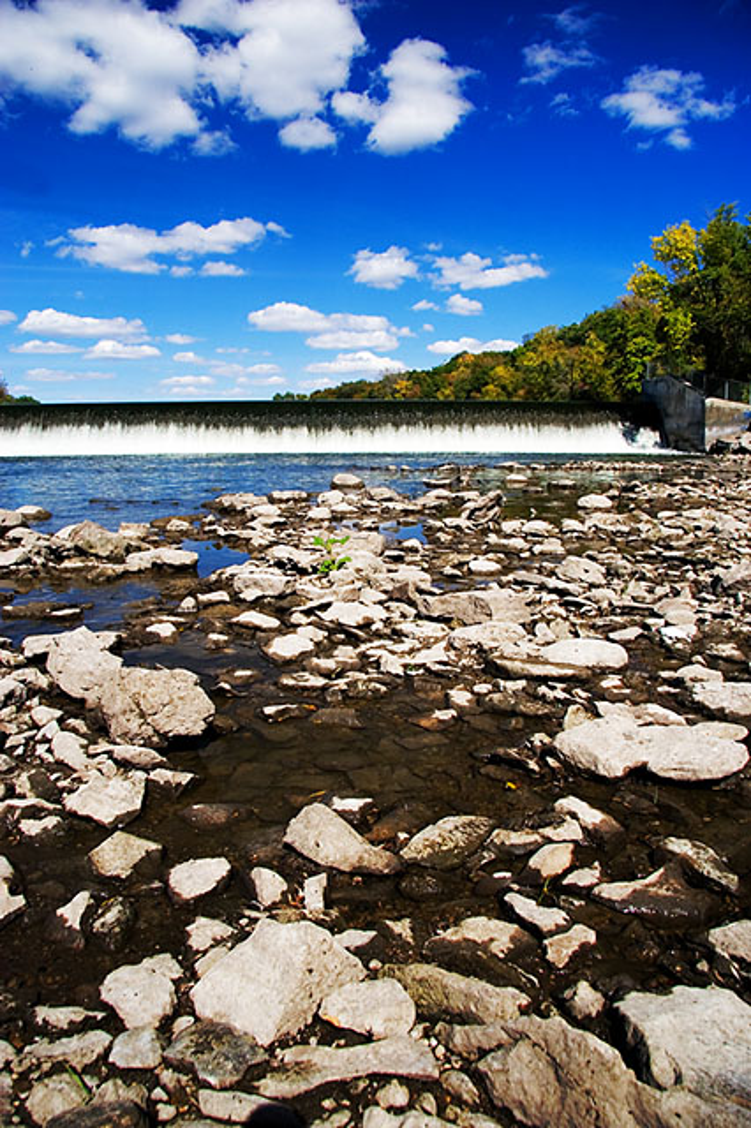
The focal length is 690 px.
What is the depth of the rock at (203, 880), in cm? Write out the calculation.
Opposite edges: (168, 892), (229, 862)
True size ≈ 32.4 cm
Size in pixels = √((229 − 168)² + (892 − 862)²) = 68 px
Depth = focal length × true size / size in pixels = 690 × 32.4 / 68 = 328.8 cm
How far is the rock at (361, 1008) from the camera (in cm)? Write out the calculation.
Opposite edges: (319, 1017), (414, 1003)
True size ≈ 35.0 cm
Size in pixels = √((414 − 319)² + (1017 − 1003)²) = 96 px
Depth = focal length × true size / size in pixels = 690 × 35.0 / 96 = 251.6 cm
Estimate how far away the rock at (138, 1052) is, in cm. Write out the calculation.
Opposite edges: (109, 1052), (162, 1052)
True size ≈ 18.2 cm
Size in pixels = 162 − 109 = 53 px
Depth = focal length × true size / size in pixels = 690 × 18.2 / 53 = 236.9 cm
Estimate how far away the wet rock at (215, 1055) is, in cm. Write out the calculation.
Opposite edges: (164, 1055), (267, 1056)
True size ≈ 35.0 cm
Size in pixels = √((267 − 164)² + (1056 − 1055)²) = 103 px
Depth = focal length × true size / size in pixels = 690 × 35.0 / 103 = 234.5 cm
